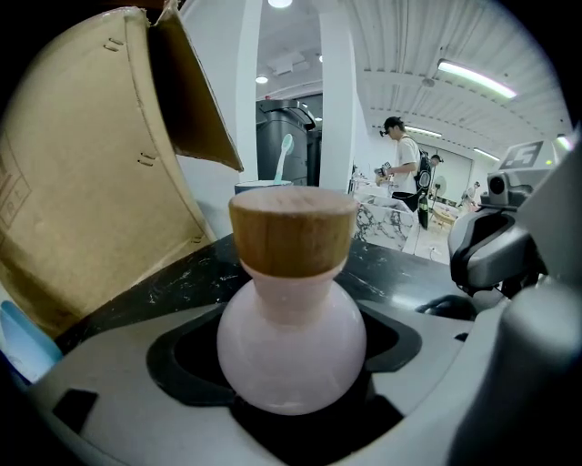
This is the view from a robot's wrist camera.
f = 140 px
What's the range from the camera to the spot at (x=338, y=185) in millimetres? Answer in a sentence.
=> The spot at (x=338, y=185) sits about 1080 mm away.
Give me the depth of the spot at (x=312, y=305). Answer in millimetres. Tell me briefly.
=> Roughly 64 mm from the viewpoint.
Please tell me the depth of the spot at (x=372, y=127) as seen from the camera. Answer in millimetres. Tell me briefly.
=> About 3778 mm from the camera.
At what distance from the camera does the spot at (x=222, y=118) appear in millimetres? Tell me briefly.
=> 135 mm from the camera.
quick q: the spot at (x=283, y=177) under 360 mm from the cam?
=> nope
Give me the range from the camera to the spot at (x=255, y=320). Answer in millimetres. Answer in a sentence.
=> It's about 67 mm away.
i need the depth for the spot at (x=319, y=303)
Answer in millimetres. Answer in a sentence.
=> It's 67 mm away.
